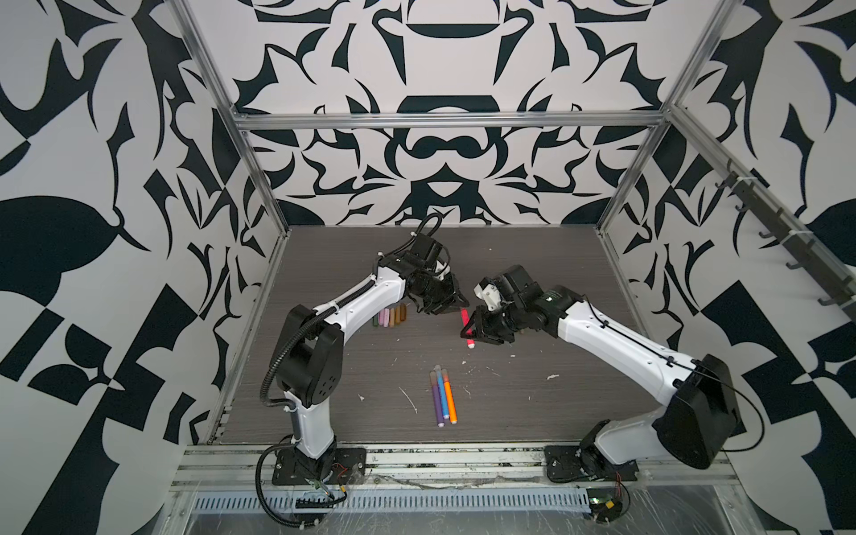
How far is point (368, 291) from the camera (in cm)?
57.3
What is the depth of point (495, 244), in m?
1.256
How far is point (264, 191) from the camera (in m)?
1.112
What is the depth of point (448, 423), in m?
0.804
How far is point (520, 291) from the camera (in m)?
0.629
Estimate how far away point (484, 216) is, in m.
1.250
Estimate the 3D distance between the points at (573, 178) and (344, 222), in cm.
82.2
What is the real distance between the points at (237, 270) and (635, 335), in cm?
101.2
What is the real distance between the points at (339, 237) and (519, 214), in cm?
66.7
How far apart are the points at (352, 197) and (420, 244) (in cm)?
55.4
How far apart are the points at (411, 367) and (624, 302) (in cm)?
70.5
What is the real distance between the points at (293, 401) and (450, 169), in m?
0.822
